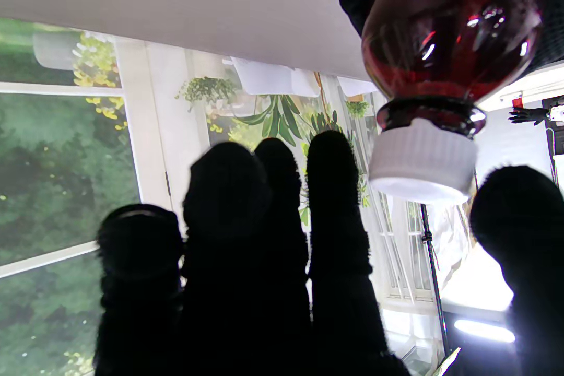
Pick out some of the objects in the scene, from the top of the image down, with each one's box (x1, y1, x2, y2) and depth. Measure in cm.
1. green potted plant: [175, 77, 236, 111], 51.5 cm
2. green potted plant: [237, 95, 302, 146], 64.4 cm
3. green potted plant: [346, 101, 370, 119], 93.9 cm

